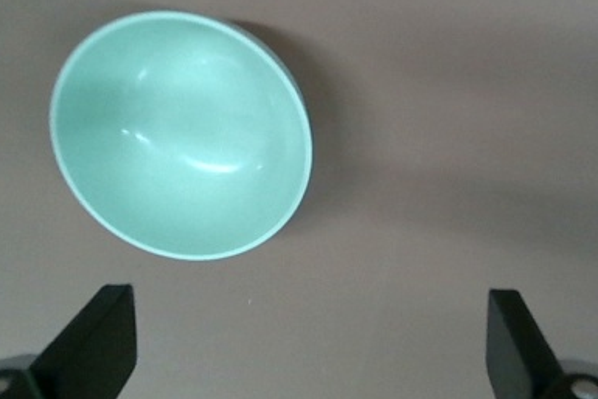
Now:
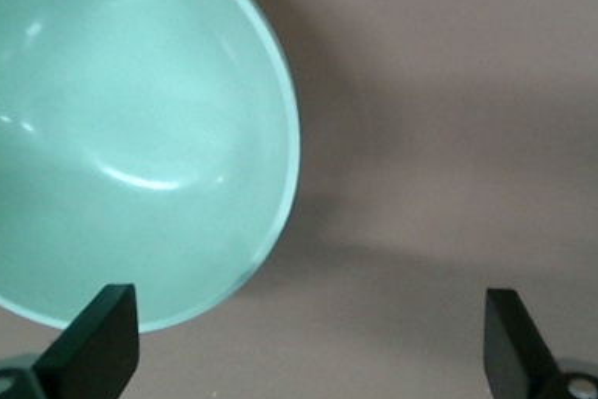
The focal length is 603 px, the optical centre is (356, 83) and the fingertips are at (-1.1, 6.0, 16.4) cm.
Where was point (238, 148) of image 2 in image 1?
[269, 145]
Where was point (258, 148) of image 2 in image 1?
[283, 145]
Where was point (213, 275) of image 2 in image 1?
[254, 227]
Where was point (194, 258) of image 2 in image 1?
[242, 215]
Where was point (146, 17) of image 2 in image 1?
[208, 65]
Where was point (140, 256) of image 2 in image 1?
[206, 213]
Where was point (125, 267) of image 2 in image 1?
[196, 220]
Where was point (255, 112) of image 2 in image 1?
[281, 124]
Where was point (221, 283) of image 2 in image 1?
[261, 231]
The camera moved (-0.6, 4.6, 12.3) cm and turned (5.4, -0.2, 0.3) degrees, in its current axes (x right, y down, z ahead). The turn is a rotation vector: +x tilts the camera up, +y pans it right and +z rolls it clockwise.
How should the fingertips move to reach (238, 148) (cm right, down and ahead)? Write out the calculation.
Same point in image 1: (269, 145)
Lens distortion: small
Without the rotation = (269, 145) rotated by (-5.4, 0.2, -0.3) degrees = (270, 204)
Disparity in y = 204 - 148 = 56 px
Pixels from centre = 204 - 83 = 121 px
Depth = (focal length * move down - pixels from centre * move ahead) / disparity = (603 * 4.6 - 121 * 12.3) / 56 = (2773.8 - 1488.3) / 56 = 1285.5 / 56 = 23.0 cm
Right of the camera = (x - centre x) * depth / focal length = (238 - 356) * 23.0 / 603 = -4.5 cm
Down from the camera = (y - centre y) * depth / focal length = (148 - 83) * 23.0 / 603 = 2.5 cm
From the fingertips = (right, down, depth) - fingertips = (-4.5, 2.5, 23.0) - (-1.1, 6.0, 16.4) = (-3.4, -3.5, 6.6) cm
If I closed now, would that point be between the fingertips? no
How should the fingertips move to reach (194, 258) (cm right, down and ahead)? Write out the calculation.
Same point in image 1: (242, 215)
Lens distortion: small
Without the rotation = (242, 215) rotated by (-5.4, 0.2, -0.3) degrees = (242, 276)
Disparity in x = 242 - 194 = 48 px
Pixels from centre = 242 - 356 = -114 px
Depth = (focal length * move right - pixels from centre * move ahead) / disparity = (603 * (-0.6) - (-114) * 12.3) / 48 = (-361.8 - (-1402.2)) / 48 = 1040.4 / 48 = 21.7 cm
Right of the camera = (x - centre x) * depth / focal length = (194 - 356) * 21.7 / 603 = -5.8 cm
Down from the camera = (y - centre y) * depth / focal length = (258 - 83) * 21.7 / 603 = 6.3 cm
From the fingertips = (right, down, depth) - fingertips = (-5.8, 6.3, 21.7) - (-1.1, 6.0, 16.4) = (-4.7, 0.3, 5.3) cm
If I closed now, would that point be between the fingertips? no
